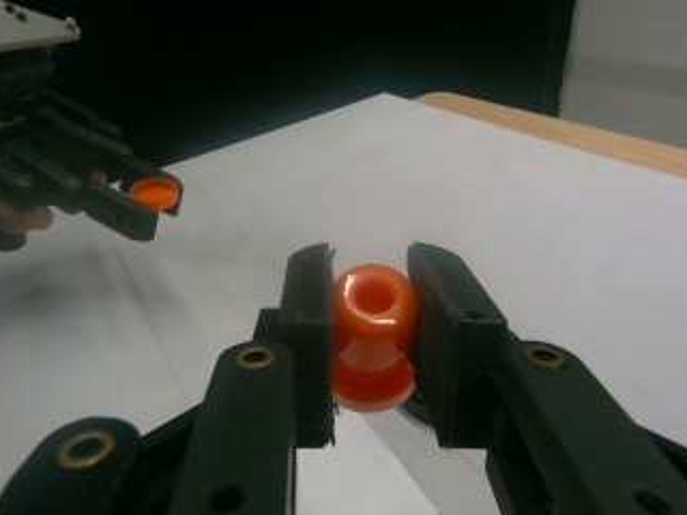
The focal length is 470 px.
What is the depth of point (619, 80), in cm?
146.6
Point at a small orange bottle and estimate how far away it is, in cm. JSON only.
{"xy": [376, 301], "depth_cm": 8.5}
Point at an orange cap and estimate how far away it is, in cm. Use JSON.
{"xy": [155, 192], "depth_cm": 27.0}
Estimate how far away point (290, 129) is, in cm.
55.3
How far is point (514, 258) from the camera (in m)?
0.308
